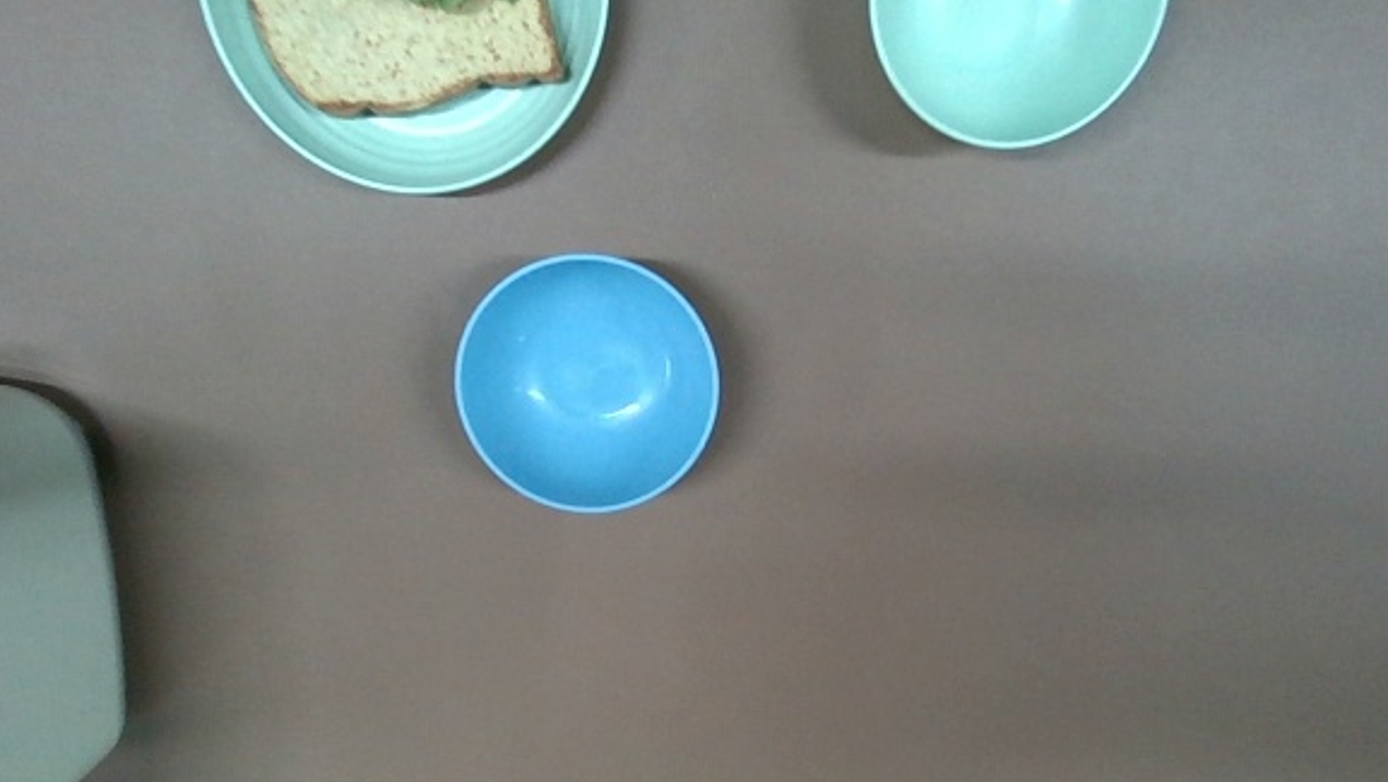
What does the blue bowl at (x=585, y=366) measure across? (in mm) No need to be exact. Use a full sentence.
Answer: Measured across, the blue bowl at (x=585, y=366) comes to 135 mm.
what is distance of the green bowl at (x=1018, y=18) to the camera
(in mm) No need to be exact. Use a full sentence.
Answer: The camera sees the green bowl at (x=1018, y=18) at a depth of 461 mm.
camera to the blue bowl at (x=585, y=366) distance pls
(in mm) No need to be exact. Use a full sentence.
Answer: The blue bowl at (x=585, y=366) appears at a camera distance of 526 mm.
